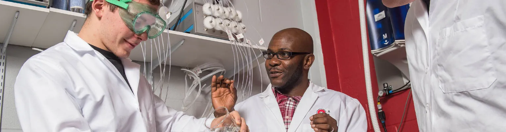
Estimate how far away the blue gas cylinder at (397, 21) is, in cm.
213.1
